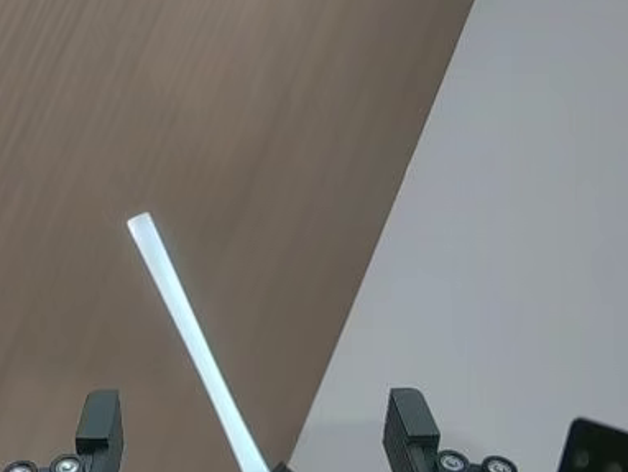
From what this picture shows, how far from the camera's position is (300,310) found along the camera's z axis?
710 mm

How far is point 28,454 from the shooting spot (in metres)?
0.469

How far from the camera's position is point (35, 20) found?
397 mm

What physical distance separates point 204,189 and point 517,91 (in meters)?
0.354

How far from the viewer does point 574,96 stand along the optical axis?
66.3cm

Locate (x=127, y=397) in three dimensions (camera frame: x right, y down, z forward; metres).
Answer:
(-0.161, 0.139, 0.540)

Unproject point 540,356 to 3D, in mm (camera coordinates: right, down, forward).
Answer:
(217, 117, 652)

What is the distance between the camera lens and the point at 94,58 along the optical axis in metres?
0.435

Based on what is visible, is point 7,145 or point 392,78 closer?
point 7,145

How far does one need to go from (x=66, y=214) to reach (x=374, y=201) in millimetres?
403

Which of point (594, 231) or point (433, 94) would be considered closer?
point (594, 231)

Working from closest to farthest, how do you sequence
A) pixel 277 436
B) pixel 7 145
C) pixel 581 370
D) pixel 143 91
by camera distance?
1. pixel 7 145
2. pixel 143 91
3. pixel 581 370
4. pixel 277 436

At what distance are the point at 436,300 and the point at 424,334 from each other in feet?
0.130

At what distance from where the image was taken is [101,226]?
47.3cm

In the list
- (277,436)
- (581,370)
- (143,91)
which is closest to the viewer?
(143,91)

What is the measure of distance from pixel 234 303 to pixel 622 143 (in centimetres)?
38.5

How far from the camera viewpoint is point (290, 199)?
644mm

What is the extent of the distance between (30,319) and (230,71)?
256 millimetres

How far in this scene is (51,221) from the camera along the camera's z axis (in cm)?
43.9

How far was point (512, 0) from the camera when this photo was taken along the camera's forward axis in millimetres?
714

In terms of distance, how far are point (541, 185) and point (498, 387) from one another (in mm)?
207

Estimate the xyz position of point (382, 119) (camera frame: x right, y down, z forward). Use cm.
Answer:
(7.2, -12.7, 72.7)
